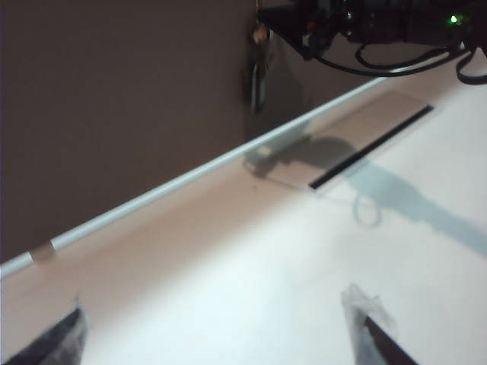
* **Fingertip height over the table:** 23.2 cm
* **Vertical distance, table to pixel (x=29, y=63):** 21.4 cm
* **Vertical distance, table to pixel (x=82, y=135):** 13.4 cm
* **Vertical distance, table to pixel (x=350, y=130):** 0.0 cm
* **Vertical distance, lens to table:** 32.2 cm
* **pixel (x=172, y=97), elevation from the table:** 14.0 cm
